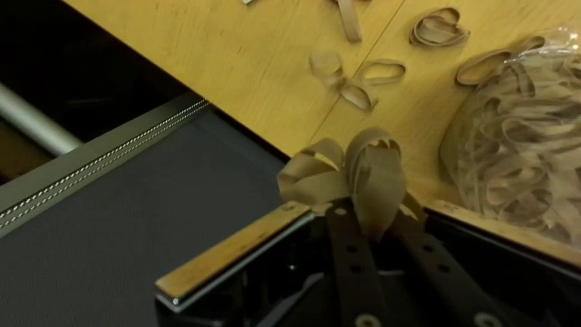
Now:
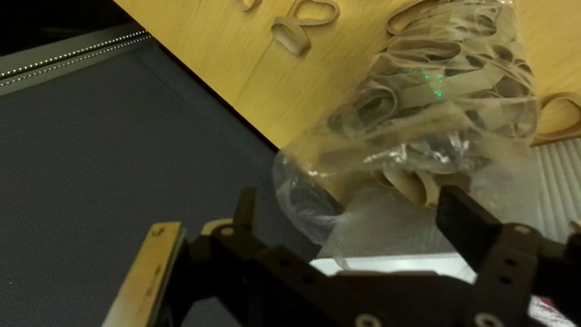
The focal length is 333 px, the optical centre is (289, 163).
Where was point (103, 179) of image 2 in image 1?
[195, 247]
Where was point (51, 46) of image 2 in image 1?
[129, 126]
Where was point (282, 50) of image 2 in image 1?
[349, 106]
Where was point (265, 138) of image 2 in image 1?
hidden
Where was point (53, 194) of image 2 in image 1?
[157, 268]
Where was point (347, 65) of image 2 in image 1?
[416, 113]
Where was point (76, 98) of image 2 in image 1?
[157, 172]
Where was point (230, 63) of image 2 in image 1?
[294, 122]
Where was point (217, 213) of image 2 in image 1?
hidden
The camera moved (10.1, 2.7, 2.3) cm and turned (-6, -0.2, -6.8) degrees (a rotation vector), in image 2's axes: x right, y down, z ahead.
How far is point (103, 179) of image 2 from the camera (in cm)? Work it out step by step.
Match in image 1: (195, 247)
Lens distortion: small
With the camera's turn undone = (195, 247) rotated by (6, 0.2, 6.8) degrees = (191, 199)
Parallax in x = 191 - 103 = 88 px
Pixels from centre = 191 - 289 = -98 px
Depth = (focal length × move right - pixels from centre × move ahead) / parallax = (333 × 10.1 - (-98) × 2.3) / 88 = (3363.3 - (-225.4)) / 88 = 3588.7 / 88 = 40.8 cm
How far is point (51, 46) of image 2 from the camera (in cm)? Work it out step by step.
Match in image 1: (129, 126)
Lens distortion: small
With the camera's turn undone = (129, 126) rotated by (6, 0.2, 6.8) degrees = (135, 71)
Parallax in x = 135 - 51 = 84 px
Pixels from centre = 135 - 289 = -154 px
Depth = (focal length × move right - pixels from centre × move ahead) / parallax = (333 × 10.1 - (-154) × 2.3) / 84 = (3363.3 - (-354.2)) / 84 = 3717.5 / 84 = 44.3 cm
